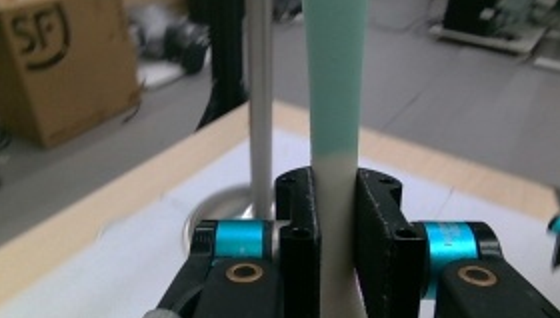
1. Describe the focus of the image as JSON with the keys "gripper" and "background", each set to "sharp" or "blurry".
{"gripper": "sharp", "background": "blurry"}
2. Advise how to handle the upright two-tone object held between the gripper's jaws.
Keep a steady, gentle grip and hold it upright so it doesn't slip or knock the nearby metal pole.
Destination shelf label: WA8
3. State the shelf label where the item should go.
The item should go to the shelf labelled WA8.
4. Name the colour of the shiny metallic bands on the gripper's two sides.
Bright blue
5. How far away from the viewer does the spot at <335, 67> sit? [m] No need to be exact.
0.09
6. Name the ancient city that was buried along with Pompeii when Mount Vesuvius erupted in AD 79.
Herculaneum was also buried by the eruption of Mount Vesuvius in AD 79.
